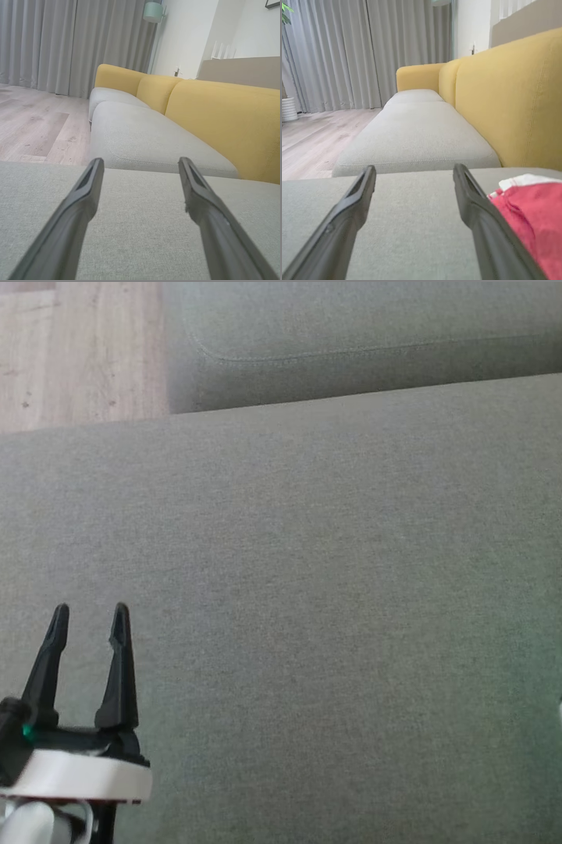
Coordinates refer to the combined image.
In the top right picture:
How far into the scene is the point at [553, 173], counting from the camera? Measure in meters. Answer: Somewhere near 0.44 meters.
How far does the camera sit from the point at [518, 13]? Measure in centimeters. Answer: Its depth is about 117 centimeters.
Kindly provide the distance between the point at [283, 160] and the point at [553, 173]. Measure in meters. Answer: I'd say 1.78 meters.
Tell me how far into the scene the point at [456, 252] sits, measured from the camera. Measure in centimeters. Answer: 22 centimeters from the camera.
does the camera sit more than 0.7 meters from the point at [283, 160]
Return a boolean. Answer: True
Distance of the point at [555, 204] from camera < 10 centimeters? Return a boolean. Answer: False
